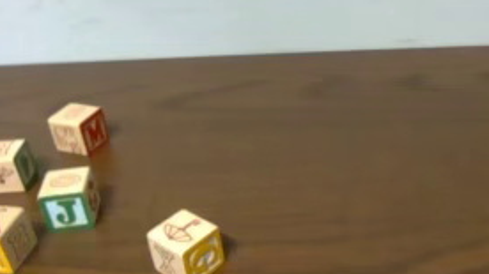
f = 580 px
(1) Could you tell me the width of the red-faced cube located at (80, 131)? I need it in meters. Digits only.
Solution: 0.040
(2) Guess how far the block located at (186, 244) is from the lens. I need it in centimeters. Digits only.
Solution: 32.5
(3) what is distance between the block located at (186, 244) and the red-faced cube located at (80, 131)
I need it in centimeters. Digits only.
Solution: 17.8
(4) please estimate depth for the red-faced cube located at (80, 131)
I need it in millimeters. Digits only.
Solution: 444
